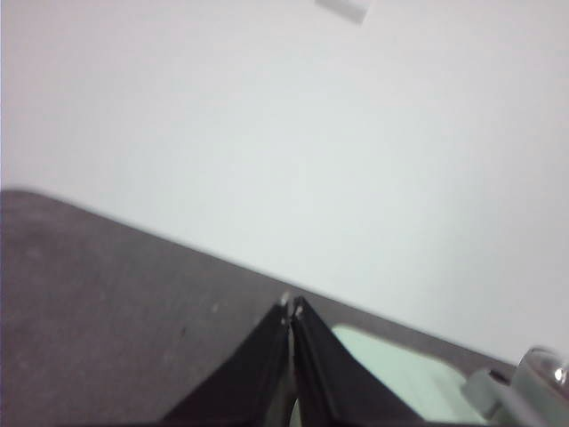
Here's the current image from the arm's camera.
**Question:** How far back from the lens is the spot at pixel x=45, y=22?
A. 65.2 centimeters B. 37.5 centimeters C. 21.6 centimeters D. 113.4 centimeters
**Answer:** A

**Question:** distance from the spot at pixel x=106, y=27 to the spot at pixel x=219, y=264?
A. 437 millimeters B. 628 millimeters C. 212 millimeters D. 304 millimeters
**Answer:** A

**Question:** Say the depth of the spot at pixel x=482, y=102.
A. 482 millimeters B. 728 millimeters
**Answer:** B

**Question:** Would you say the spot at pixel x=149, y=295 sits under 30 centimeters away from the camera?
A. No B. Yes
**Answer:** A

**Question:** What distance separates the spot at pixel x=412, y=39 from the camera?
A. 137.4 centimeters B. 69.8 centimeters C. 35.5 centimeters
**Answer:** B

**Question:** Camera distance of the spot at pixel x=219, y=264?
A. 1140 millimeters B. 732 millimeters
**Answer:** B

